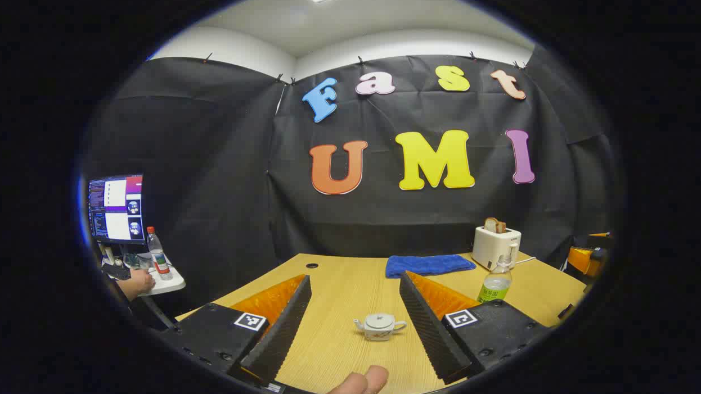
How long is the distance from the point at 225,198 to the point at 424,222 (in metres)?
0.895

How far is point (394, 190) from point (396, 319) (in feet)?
1.837

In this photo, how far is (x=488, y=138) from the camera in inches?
23.52

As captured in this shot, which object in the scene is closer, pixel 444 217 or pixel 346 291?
pixel 346 291

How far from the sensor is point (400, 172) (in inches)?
29.04

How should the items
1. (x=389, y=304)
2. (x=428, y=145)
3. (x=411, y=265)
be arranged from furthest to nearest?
1. (x=428, y=145)
2. (x=411, y=265)
3. (x=389, y=304)

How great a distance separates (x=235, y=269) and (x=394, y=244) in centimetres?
76.3

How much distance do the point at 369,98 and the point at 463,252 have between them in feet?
3.168

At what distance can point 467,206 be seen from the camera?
0.625 m

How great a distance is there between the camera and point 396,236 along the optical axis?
718 mm

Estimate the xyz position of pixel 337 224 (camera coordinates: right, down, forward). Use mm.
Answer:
(-60, 142, 804)

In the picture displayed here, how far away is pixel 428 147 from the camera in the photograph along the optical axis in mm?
701

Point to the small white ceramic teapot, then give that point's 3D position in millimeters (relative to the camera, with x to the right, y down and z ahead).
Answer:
[380, 325], at (48, 238, 219)

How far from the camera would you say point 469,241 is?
0.615m

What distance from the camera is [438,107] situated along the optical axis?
2.275 feet

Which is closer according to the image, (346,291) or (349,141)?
(346,291)

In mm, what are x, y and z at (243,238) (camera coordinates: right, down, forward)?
(-525, 226, 745)

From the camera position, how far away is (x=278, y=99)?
0.996m
